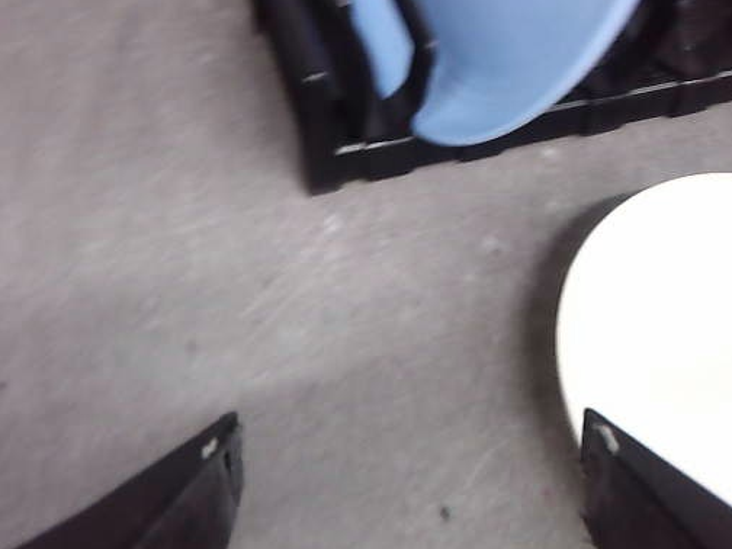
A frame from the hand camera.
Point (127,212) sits 31.5 centimeters from the camera.
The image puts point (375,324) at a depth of 29.9 centimeters.
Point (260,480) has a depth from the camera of 26.6 centimeters.
